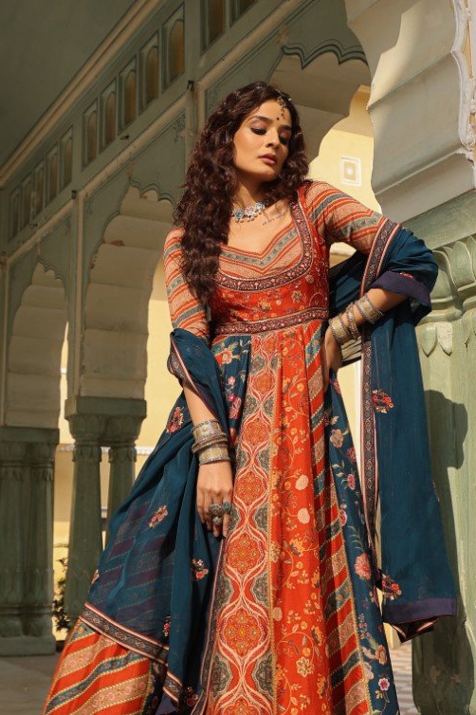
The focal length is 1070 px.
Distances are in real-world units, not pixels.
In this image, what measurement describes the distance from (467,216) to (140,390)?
15.8 ft

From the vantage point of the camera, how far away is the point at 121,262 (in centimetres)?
744

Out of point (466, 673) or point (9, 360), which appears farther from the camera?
point (9, 360)

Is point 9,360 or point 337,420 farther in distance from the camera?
point 9,360

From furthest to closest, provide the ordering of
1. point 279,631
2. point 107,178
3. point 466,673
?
point 107,178 → point 466,673 → point 279,631

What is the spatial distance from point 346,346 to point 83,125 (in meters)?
5.14

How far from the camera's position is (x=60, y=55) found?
740 cm

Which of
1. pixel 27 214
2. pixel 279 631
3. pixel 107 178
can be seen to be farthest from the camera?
pixel 27 214

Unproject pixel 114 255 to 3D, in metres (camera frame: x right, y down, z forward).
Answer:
(-0.86, -0.71, 7.38)

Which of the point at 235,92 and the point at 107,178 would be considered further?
the point at 107,178

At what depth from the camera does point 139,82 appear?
22.2ft

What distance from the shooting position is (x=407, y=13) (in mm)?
3730

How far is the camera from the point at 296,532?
8.83 feet

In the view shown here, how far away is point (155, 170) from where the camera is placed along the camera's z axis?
6605 millimetres

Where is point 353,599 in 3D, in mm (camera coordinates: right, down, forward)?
(296, 626, 2775)

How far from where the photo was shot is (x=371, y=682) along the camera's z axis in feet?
8.93

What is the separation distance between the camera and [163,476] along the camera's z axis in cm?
281

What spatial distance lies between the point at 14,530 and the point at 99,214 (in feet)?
10.1

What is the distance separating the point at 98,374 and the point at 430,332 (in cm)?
447

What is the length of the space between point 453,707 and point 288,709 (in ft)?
3.16

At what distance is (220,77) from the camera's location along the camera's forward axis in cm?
586

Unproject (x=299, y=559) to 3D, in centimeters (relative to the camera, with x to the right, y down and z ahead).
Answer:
(15, 51, 267)

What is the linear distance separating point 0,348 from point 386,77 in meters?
6.10
